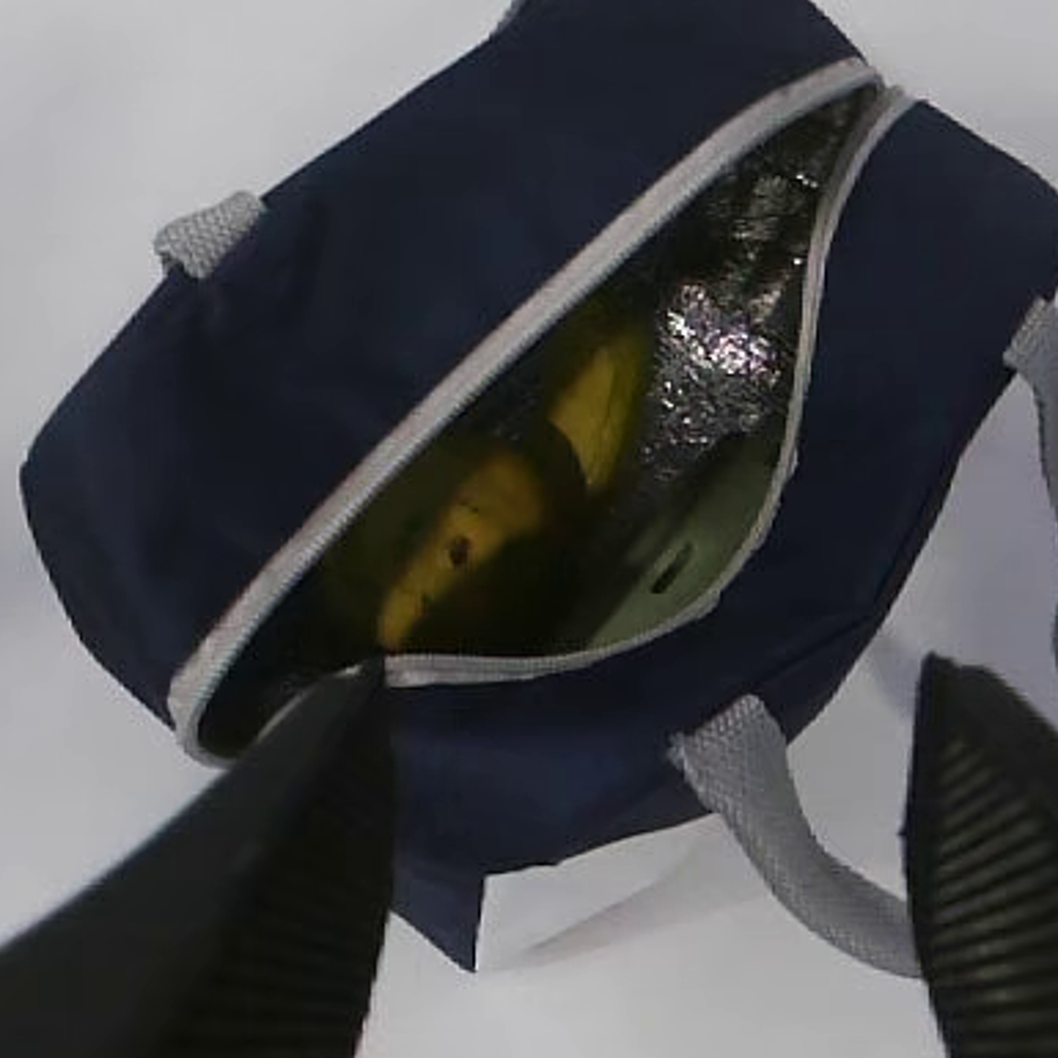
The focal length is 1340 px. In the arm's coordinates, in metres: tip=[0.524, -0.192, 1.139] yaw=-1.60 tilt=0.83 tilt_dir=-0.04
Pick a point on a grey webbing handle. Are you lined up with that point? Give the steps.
Grey webbing handle: at (737, 759)
Where the gripper would land, going straight down: (615, 972)
Offset right in the image ≈ 0.021 m
Offset up in the image ≈ 0.026 m
Image right, in the arm's axes = (cos(yaw), sin(yaw)) = (cos(-1.60), sin(-1.60)) = (-0.029, -1.000)
Image up, in the arm's axes = (-sin(yaw), cos(yaw)) = (1.000, -0.029)
Move = offset right · image right + offset up · image up = 0.021 · (-0.029, -1.000) + 0.026 · (1.000, -0.029) = (0.025, -0.022) m
Target = tip + move = (0.524, -0.192) + (0.025, -0.022) = (0.549, -0.214) m
Distance to move = √(0.025² + (-0.022)²) = 0.033 m
Lined up (within 0.02 m)? 0.033 ≥ 0.02, so no
